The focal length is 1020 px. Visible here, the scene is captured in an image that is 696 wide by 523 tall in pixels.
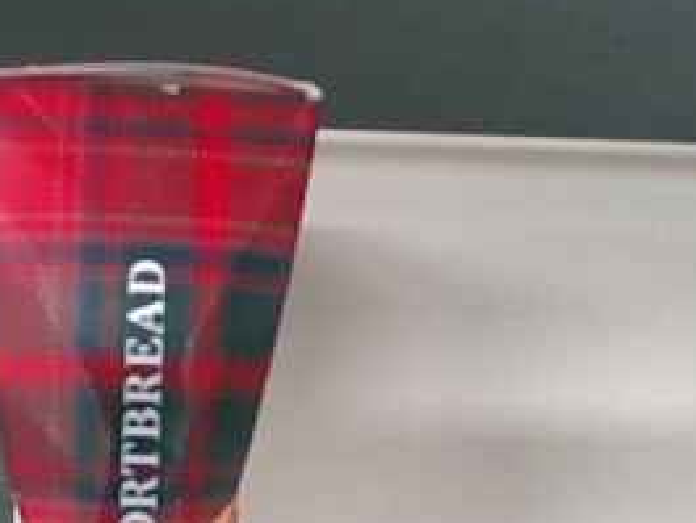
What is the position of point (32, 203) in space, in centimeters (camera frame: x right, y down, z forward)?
(-3.5, -0.6, 11.0)

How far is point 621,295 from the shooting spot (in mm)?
312

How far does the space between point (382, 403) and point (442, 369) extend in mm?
20

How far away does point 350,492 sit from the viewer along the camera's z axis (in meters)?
0.291

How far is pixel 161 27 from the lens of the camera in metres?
0.289

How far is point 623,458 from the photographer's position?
0.310 m

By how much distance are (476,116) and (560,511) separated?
0.384ft

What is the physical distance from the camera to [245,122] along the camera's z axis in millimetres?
115

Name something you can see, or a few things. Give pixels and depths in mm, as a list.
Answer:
- red cookie box (140, 390): 110 mm

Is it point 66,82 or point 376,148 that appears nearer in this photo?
point 66,82

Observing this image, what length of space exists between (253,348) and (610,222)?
0.215 metres

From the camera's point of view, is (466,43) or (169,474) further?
(466,43)

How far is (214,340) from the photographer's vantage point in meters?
0.113

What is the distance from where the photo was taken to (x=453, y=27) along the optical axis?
307 mm

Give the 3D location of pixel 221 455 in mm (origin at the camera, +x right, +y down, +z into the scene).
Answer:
(-14, 22, 115)

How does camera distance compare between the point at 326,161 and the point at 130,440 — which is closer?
the point at 130,440

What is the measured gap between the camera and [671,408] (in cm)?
31.4

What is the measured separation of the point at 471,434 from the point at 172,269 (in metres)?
0.202
